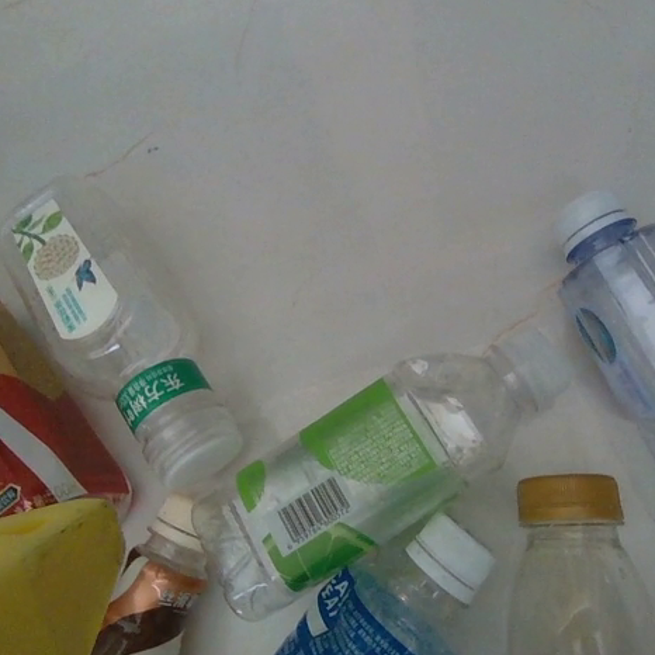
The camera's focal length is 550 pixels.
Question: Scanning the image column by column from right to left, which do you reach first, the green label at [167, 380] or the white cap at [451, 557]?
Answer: the white cap

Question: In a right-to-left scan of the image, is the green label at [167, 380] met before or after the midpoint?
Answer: after

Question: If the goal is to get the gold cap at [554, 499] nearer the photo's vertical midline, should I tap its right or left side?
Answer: right

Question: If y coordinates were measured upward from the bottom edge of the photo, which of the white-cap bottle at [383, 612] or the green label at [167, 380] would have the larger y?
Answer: the green label

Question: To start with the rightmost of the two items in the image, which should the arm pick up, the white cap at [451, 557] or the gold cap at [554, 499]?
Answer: the gold cap

